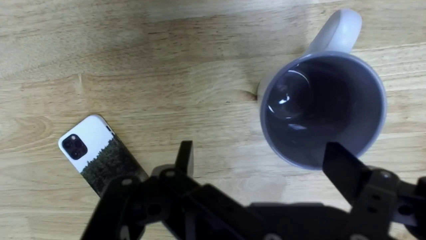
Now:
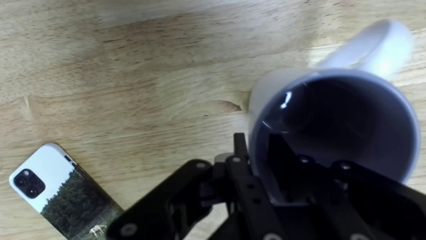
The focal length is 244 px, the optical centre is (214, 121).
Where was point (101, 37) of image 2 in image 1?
[147, 29]
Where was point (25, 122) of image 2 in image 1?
[76, 95]
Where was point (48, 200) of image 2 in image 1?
[88, 162]
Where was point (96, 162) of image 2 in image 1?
[131, 134]
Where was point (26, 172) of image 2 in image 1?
[73, 137]
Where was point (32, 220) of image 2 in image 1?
[72, 179]
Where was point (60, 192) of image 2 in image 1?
[99, 157]
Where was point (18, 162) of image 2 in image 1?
[66, 128]
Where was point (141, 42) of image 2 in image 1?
[180, 35]
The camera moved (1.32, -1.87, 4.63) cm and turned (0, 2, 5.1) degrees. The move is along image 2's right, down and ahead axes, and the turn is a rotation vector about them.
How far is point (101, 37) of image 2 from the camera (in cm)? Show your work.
Same point in image 1: (147, 29)
Lens distortion: small
Without the rotation = (147, 29) rotated by (0, -2, -5.1) degrees = (130, 35)
Disparity in x = 130 - 101 = 29 px
Pixels from centre = 130 - 214 = -84 px
Depth = (focal length · move right - pixels from centre · move ahead) / disparity = (244 · 1.32 - (-84) · 4.63) / 29 = (322.08 - (-388.92)) / 29 = 711 / 29 = 24.5 cm
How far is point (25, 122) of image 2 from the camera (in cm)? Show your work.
Same point in image 1: (76, 95)
Lens distortion: small
Without the rotation = (76, 95) rotated by (0, -2, -5.1) degrees = (63, 107)
Disparity in x = 63 - 25 = 38 px
Pixels from centre = 63 - 214 = -151 px
Depth = (focal length · move right - pixels from centre · move ahead) / disparity = (244 · 1.32 - (-151) · 4.63) / 38 = (322.08 - (-699.13)) / 38 = 1021.21 / 38 = 26.9 cm
